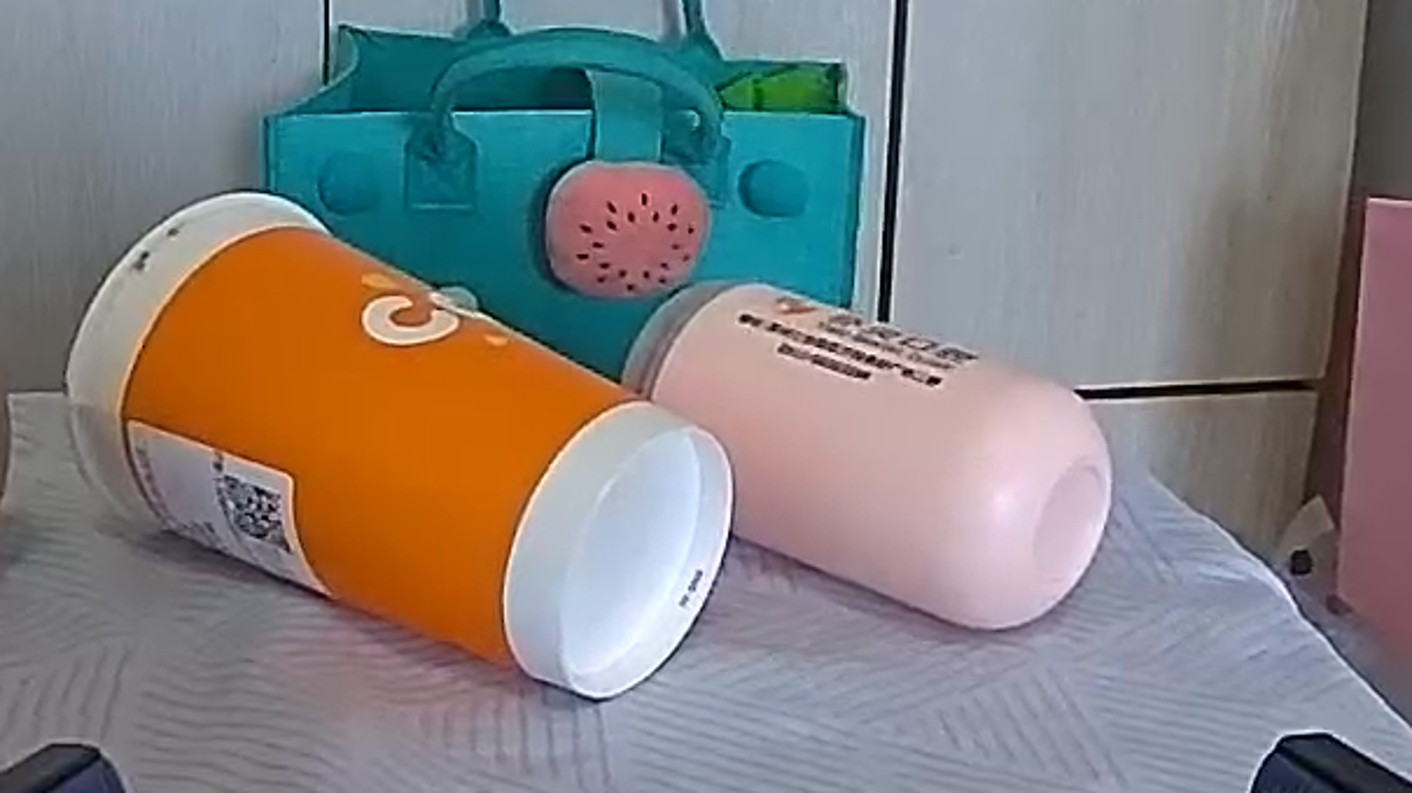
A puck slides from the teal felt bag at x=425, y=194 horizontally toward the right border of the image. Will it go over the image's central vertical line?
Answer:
yes
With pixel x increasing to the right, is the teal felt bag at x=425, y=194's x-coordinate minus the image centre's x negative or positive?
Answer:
negative
